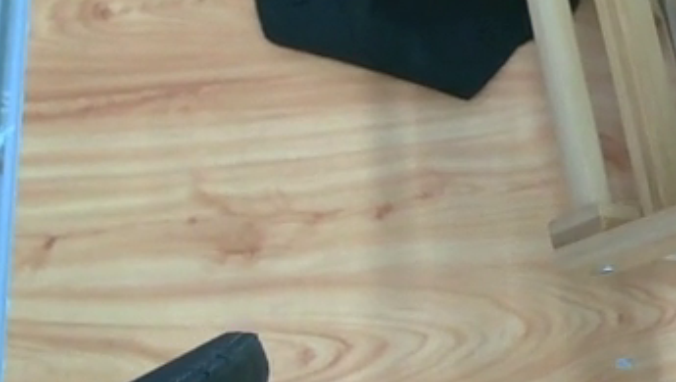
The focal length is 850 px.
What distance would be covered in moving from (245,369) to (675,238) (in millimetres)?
124

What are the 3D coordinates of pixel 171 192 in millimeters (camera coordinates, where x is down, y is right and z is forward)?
(2, -78, 434)

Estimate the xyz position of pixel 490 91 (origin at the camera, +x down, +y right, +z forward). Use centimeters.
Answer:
(-5.1, 7.8, 42.6)

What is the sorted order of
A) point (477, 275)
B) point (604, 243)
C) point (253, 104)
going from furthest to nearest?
1. point (253, 104)
2. point (477, 275)
3. point (604, 243)

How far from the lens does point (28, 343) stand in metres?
0.422

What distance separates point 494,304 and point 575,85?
0.542 ft

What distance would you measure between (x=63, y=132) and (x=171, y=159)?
56mm

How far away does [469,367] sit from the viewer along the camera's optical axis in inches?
15.16

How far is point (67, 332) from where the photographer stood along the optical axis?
16.55 inches

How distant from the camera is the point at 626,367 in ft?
1.225

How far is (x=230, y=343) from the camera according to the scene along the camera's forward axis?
14.1 centimetres

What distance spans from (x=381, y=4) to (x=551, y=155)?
0.110m

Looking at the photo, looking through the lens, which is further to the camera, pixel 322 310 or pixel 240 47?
pixel 240 47

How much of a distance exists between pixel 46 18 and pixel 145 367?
189mm

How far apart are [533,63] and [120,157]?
21.0 centimetres

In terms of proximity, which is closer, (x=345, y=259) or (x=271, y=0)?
(x=345, y=259)

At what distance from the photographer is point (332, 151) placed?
428 millimetres

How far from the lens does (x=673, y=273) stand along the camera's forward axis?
1.257ft

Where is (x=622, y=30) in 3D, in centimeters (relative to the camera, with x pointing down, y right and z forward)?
(-5.1, 8.8, 25.6)

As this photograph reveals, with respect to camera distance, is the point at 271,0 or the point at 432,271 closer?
the point at 432,271

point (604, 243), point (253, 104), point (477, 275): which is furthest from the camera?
point (253, 104)

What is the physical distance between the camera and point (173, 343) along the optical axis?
411 millimetres

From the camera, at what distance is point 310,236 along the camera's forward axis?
16.40 inches
